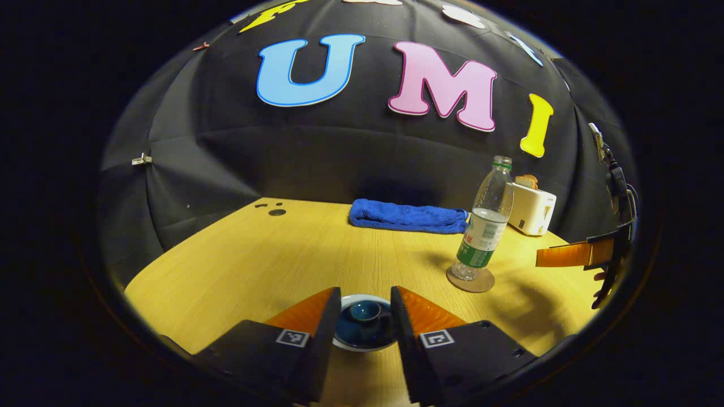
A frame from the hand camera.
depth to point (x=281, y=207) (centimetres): 54.2
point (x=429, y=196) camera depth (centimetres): 55.8
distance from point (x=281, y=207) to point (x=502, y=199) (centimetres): 56.9
